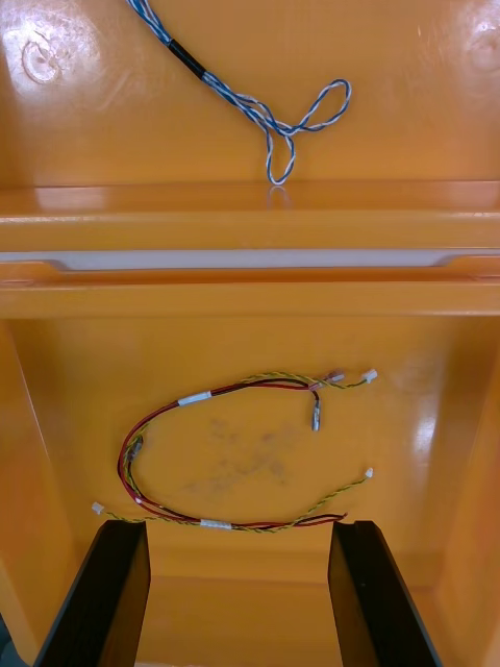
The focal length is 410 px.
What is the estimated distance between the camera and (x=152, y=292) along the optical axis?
0.559 ft

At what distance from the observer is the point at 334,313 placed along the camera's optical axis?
0.560ft

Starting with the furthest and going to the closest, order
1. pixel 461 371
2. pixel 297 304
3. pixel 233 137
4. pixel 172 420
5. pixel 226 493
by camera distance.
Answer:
pixel 226 493 → pixel 172 420 → pixel 461 371 → pixel 233 137 → pixel 297 304

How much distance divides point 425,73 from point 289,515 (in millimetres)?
287

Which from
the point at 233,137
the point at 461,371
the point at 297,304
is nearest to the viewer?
the point at 297,304

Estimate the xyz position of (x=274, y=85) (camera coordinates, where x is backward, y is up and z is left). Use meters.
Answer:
(-0.189, 0.115, -0.015)

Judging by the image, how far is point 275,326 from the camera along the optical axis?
0.242 metres

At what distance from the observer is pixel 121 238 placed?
0.530 feet

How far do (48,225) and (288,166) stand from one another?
11.2 cm

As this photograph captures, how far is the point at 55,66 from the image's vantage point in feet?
0.628

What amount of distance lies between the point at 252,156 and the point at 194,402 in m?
0.152

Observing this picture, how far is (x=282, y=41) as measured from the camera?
0.595 feet

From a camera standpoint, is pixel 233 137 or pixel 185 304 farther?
pixel 233 137

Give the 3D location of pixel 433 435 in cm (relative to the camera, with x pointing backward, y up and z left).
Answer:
(-27.0, -6.7, -12.7)

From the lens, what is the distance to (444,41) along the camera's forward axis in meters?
0.179

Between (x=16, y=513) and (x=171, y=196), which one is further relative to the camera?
(x=16, y=513)

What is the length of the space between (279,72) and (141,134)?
0.237ft

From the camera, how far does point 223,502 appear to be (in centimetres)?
30.6

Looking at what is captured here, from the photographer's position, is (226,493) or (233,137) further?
(226,493)

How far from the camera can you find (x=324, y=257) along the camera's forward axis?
168 mm

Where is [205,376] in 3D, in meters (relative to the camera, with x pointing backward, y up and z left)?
(-0.260, -0.027, 0.022)

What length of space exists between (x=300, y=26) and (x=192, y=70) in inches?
2.02

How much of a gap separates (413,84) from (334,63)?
0.123 feet
